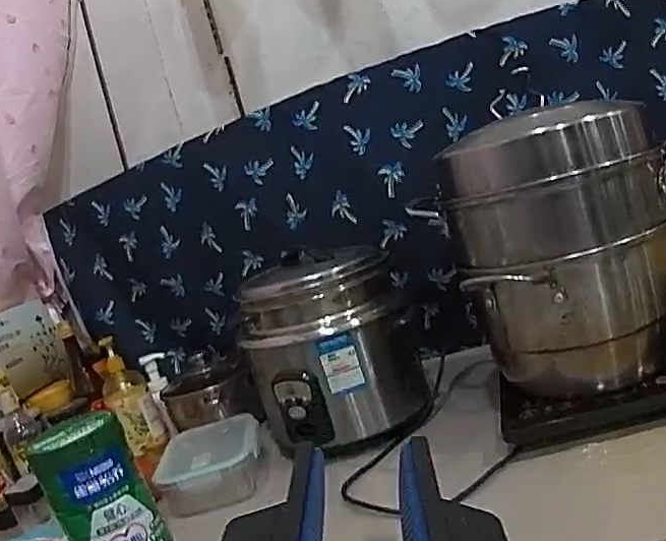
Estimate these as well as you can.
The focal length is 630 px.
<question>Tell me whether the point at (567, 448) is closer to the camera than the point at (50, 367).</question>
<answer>yes</answer>
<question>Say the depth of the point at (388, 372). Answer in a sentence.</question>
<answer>In camera coordinates, the point at (388, 372) has a depth of 0.85 m.</answer>
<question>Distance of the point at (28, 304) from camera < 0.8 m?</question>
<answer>no</answer>
